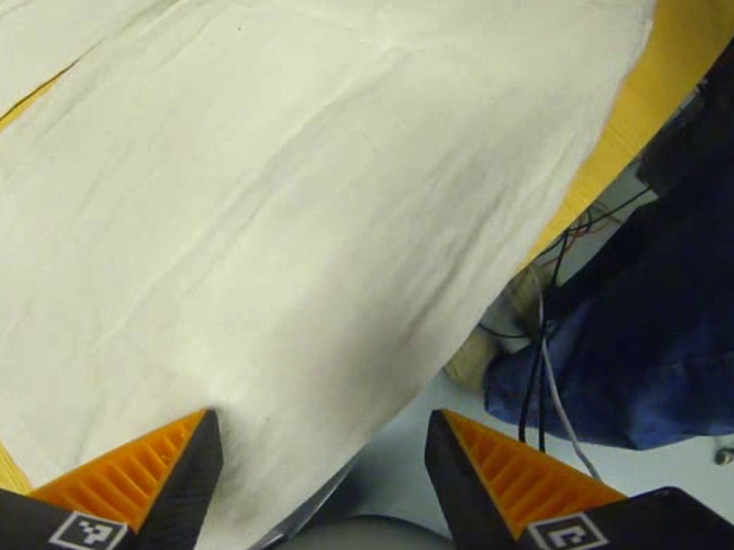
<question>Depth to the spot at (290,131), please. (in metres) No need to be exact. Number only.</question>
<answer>0.17</answer>
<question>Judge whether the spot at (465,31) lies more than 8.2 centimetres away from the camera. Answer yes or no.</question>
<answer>Yes</answer>
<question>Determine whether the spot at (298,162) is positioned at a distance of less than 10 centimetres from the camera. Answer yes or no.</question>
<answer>No</answer>
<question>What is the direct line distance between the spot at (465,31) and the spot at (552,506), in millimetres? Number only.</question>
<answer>220</answer>
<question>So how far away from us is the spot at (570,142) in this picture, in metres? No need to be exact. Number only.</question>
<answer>0.17</answer>
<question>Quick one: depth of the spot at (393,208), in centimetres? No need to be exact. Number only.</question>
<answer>16</answer>
